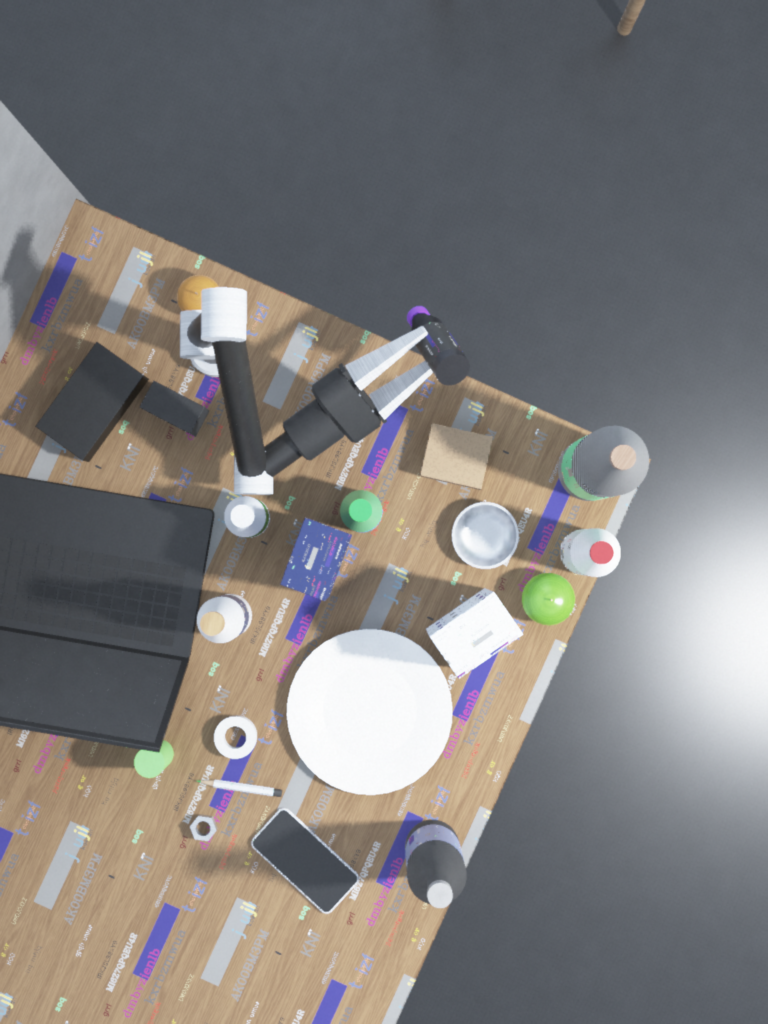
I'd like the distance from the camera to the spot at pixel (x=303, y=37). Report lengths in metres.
~3.08 m
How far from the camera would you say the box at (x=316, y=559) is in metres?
~2.00 m
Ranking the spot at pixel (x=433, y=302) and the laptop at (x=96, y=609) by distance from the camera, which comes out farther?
the spot at pixel (x=433, y=302)
